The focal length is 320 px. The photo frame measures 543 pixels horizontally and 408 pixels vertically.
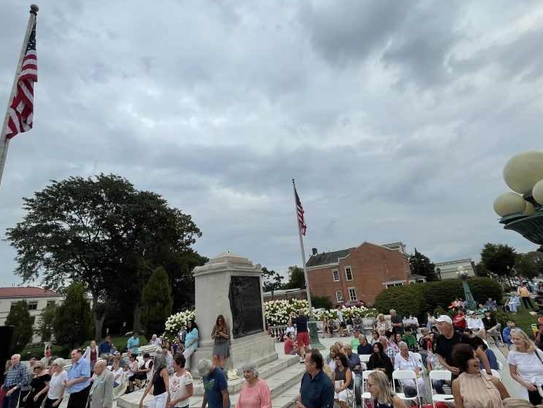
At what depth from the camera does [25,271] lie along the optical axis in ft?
107

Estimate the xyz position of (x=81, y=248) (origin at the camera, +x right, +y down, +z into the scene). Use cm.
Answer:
(-2001, 469, 3460)

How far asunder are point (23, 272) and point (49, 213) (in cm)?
612

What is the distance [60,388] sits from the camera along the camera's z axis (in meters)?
7.59

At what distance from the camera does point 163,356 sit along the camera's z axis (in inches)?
253

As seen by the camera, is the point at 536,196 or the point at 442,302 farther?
the point at 442,302

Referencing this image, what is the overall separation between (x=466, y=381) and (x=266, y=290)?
65.0m

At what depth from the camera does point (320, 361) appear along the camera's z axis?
13.7ft

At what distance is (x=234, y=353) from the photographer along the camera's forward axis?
9.68 meters

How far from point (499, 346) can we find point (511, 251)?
205ft

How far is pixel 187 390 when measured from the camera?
18.6ft

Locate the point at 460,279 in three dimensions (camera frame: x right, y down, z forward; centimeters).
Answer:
(1705, 678, 2855)

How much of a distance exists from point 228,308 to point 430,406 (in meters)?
5.77

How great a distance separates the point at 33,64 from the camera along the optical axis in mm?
7311

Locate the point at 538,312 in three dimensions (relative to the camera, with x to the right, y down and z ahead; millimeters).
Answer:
(15670, 6356, 18534)

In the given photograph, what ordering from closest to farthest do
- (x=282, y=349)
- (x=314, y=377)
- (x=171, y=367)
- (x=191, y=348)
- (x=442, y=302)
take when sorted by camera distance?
1. (x=314, y=377)
2. (x=191, y=348)
3. (x=171, y=367)
4. (x=282, y=349)
5. (x=442, y=302)

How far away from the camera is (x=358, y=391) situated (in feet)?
25.2

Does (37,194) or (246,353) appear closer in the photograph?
(246,353)

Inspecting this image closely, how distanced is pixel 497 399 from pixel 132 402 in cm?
882

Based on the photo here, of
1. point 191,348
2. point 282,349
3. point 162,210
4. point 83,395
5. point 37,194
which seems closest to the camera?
point 83,395

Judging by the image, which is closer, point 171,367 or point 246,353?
point 246,353

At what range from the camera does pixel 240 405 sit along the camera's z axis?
4.59 m

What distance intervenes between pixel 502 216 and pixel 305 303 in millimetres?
17013
